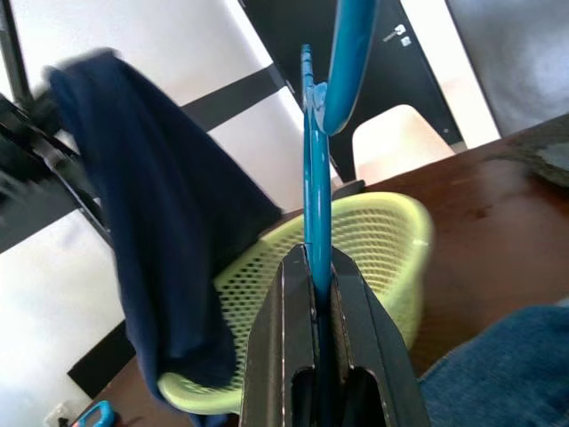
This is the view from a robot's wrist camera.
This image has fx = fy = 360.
Query: What's the camera's distance to the blue bar at x=316, y=222? Give it in metres. A rough figure will do. Return JSON.
Result: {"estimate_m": 0.08}
Query: How far apart, point to point, are point x=348, y=209 and the blue bar at x=316, y=222? Give it in metres. A rough figure will do. Return JSON.
Result: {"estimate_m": 0.37}
Query: How much distance separates the camera from point x=458, y=370? Give it in metres. A rough figure will do. Return JSON.
Result: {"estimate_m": 0.20}
Query: Tell me the distance between point x=516, y=381 and point x=346, y=310. Give it in metres. A rough figure will do. Return JSON.
Result: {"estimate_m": 0.17}
Query: Can you see whether point x=516, y=381 or point x=110, y=207 is farther from the camera? Return JSON.
Result: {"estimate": "point x=110, y=207"}
Query: What is the depth value of point x=459, y=356? Give it in metres. A rough figure will do. Return JSON.
Result: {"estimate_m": 0.21}
Query: Of point x=348, y=209 and point x=332, y=306, which is a longer way from the camera? Return JSON.
Result: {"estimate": "point x=348, y=209"}
